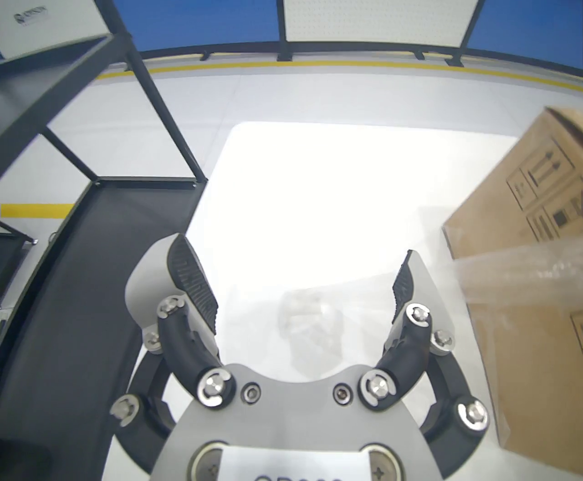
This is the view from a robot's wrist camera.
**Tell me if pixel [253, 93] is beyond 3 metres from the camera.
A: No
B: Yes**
A

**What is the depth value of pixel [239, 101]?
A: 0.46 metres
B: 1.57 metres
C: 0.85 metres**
B

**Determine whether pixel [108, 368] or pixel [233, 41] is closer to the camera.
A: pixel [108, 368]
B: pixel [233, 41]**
A

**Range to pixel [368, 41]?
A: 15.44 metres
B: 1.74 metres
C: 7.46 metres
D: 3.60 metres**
B

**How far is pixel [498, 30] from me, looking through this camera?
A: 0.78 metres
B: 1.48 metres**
B

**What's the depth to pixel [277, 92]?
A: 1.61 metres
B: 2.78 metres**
A

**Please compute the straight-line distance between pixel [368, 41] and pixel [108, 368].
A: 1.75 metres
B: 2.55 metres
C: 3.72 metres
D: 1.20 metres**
B

